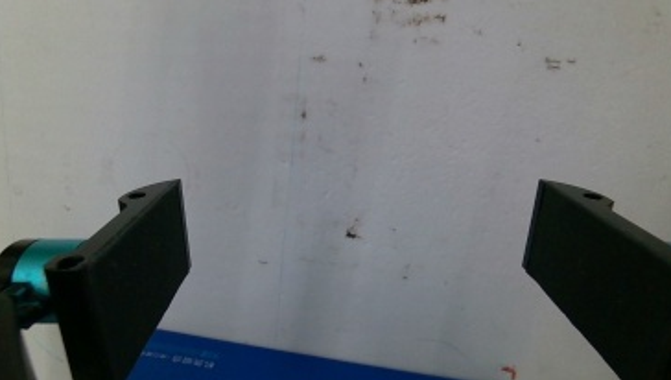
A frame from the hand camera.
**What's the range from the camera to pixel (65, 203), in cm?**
24.2cm

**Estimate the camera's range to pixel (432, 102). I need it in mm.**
222mm

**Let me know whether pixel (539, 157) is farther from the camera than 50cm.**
No

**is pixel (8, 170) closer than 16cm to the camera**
No

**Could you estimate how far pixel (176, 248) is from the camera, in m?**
0.097m

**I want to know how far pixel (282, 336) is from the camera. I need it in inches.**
10.0in

